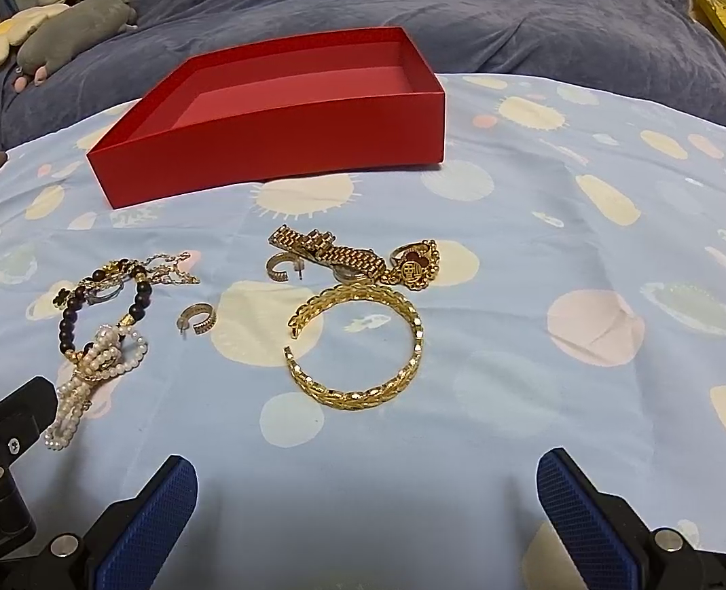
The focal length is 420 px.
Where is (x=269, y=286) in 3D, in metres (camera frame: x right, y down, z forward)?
(-0.045, -0.005, 0.197)

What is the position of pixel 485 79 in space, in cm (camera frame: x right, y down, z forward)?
(13.0, -23.4, 39.4)

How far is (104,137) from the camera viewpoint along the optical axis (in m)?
0.253

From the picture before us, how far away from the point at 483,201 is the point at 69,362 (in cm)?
24.5

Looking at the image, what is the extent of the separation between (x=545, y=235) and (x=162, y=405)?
20.7 centimetres

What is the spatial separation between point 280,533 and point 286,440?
3.5 centimetres

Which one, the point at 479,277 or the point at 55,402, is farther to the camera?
the point at 479,277

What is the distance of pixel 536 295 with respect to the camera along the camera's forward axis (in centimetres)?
18.4

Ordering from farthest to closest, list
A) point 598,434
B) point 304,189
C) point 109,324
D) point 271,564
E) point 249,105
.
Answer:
point 249,105 > point 304,189 > point 109,324 > point 598,434 > point 271,564

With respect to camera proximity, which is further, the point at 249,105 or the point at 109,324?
the point at 249,105

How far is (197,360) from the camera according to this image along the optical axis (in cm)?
16.9

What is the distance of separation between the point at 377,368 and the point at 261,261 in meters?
0.088

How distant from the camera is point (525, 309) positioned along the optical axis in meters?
0.178

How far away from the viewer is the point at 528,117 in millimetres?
324

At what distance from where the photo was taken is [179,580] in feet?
0.346

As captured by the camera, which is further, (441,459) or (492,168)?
(492,168)

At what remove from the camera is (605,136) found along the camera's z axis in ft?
1.001

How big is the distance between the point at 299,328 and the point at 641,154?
1.043ft

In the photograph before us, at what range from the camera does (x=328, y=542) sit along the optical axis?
117mm

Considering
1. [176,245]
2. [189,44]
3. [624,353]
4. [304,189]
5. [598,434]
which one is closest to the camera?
[598,434]

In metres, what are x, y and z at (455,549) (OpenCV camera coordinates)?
(0.030, 0.080, 0.112)

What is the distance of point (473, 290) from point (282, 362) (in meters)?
0.092

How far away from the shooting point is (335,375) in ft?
0.527
